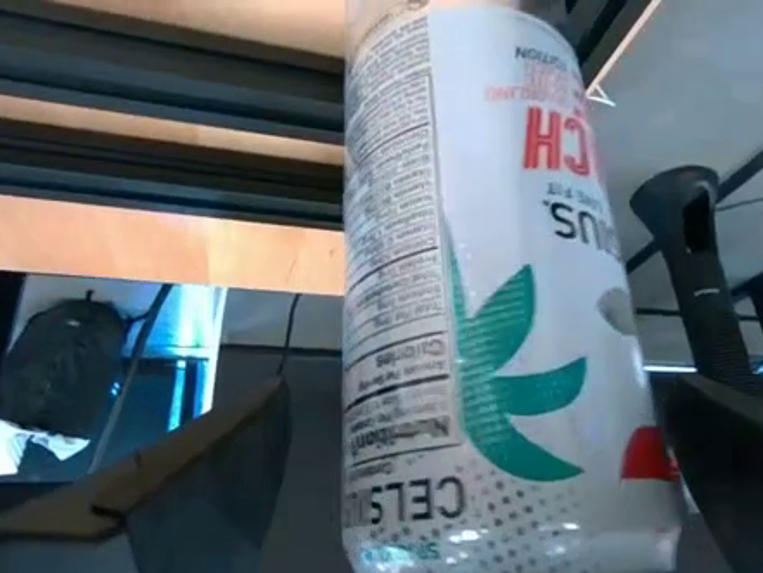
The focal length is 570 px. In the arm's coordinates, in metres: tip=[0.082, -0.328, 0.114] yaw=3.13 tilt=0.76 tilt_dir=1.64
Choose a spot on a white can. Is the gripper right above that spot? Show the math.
White can: at (499, 312)
Where the gripper would land: (428, 10)
Offset right in the image ≈ 0.002 m
Offset up in the image ≈ 0.029 m (measured parallel to the ground, though from here the point appears below the landing spot)
Image right, in the arm's axes = (cos(yaw), sin(yaw)) = (cos(3.13), sin(3.13)) = (-1.000, 0.012)
Image up, in the arm's axes = (-sin(yaw), cos(yaw)) = (-0.012, -1.000)
Move = offset right × image right + offset up × image up = 0.002 × (-1.000, 0.012) + 0.029 × (-0.012, -1.000) = (-0.002, -0.029) m
Goal = tip + move = (0.082, -0.328) + (-0.002, -0.029) = (0.080, -0.357) m
Length of the move = √((-0.002)² + (-0.029)²) = 0.029 m
Lined up (within 0.02 m)? 0.029 ≥ 0.02, so no
